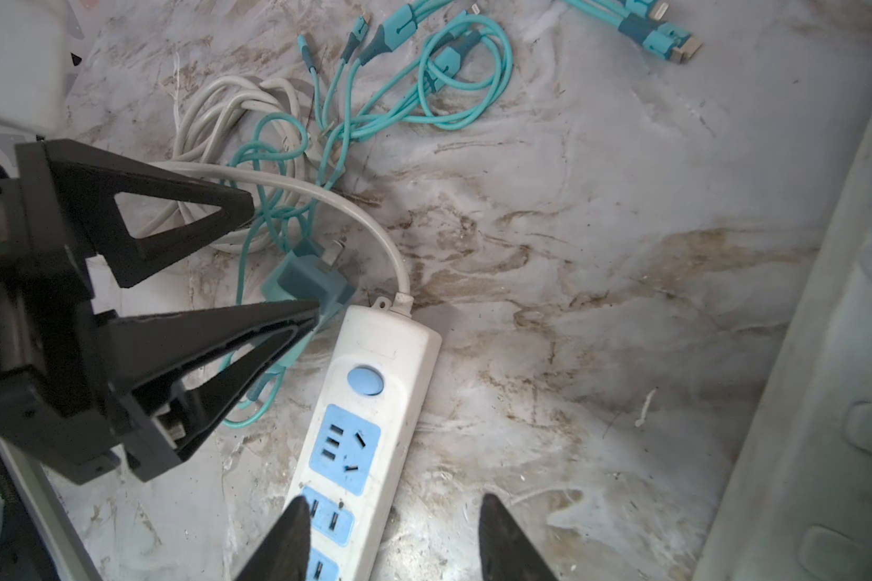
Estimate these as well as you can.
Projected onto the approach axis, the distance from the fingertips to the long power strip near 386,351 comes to 9cm.
